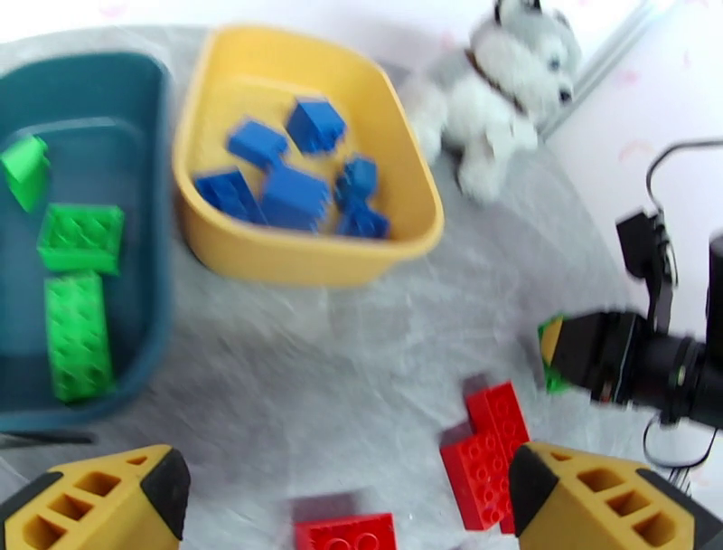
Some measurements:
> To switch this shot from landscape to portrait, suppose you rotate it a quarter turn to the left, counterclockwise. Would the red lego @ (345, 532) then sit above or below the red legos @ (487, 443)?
below
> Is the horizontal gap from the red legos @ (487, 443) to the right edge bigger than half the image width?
no
